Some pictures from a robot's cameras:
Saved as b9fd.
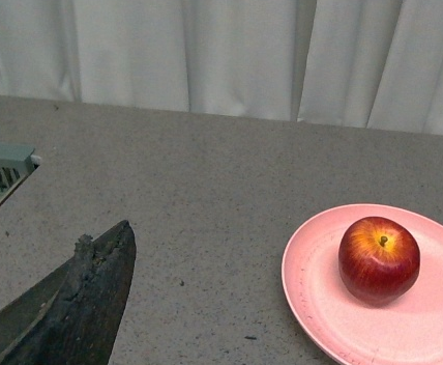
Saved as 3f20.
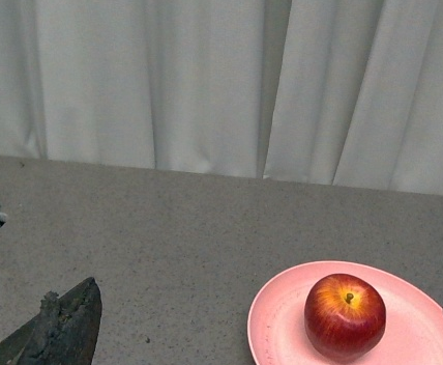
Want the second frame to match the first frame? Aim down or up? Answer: down
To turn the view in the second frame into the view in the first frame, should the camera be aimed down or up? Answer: down
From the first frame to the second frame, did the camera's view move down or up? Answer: up
